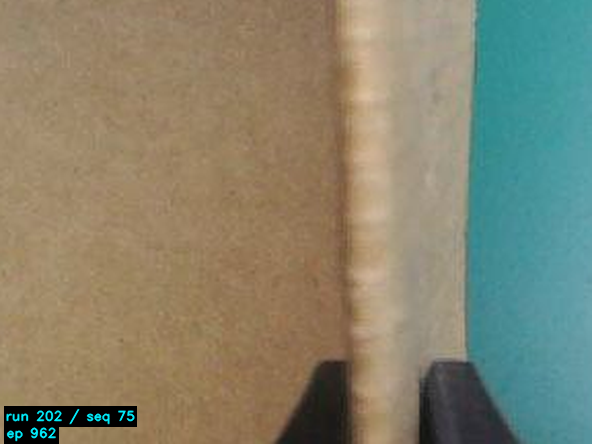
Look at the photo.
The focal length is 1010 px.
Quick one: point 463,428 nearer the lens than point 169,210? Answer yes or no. yes
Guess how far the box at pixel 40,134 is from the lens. That's 7.2 inches.
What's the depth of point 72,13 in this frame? Looks like 6.9 inches.
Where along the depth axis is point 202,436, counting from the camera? I'd say 7.5 inches.
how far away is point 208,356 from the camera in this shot Its depth is about 7.3 inches.
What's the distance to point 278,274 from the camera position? Somewhere near 7.1 inches.
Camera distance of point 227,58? 6.7 inches.
